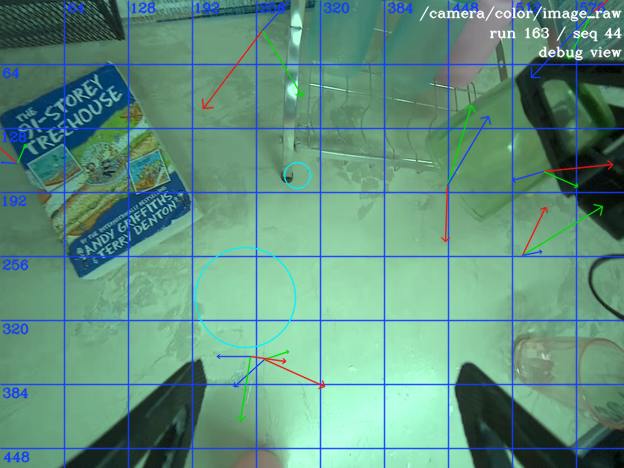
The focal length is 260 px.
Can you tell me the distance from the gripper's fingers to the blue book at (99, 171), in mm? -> Approximately 337 mm.
